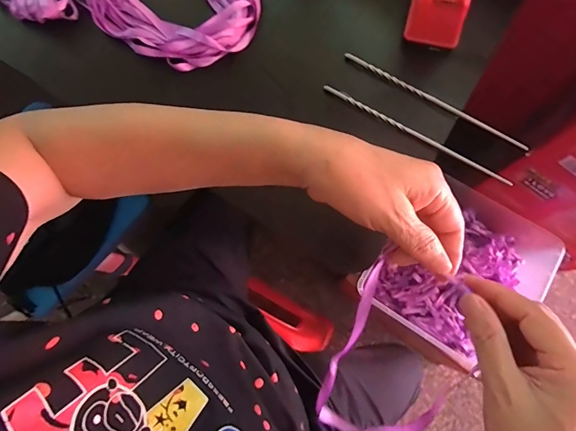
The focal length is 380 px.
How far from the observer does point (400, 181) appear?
229 mm

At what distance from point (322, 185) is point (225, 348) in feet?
0.814

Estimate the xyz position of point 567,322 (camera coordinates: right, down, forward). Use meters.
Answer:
(0.825, 0.313, 1.116)

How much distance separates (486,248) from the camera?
0.750 meters

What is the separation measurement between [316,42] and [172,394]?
0.652 metres

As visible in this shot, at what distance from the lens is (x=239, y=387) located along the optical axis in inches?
14.79

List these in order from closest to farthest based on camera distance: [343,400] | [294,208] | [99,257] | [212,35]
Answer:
[212,35] < [343,400] < [99,257] < [294,208]

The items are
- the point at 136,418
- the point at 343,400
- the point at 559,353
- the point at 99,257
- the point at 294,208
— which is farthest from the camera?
the point at 294,208

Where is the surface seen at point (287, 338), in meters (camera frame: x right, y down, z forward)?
(0.000, 0.203, 0.642)

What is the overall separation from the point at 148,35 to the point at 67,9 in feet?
0.383

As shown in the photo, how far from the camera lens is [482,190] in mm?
744

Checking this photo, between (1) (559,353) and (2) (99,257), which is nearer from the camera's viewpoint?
(1) (559,353)

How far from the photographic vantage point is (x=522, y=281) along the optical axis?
76.7 cm

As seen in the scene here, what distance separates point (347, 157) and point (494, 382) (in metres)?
0.156

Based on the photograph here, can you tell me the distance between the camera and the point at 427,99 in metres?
0.417

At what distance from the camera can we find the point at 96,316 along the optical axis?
0.966ft

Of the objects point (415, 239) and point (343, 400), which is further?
point (343, 400)

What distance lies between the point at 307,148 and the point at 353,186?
37 millimetres

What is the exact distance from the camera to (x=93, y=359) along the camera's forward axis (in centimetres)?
26.3

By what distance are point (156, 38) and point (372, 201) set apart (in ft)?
1.171

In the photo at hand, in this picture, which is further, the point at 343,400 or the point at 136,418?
the point at 343,400

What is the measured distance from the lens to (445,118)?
1.358 feet

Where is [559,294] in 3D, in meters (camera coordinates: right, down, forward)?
(0.819, 0.233, 1.135)
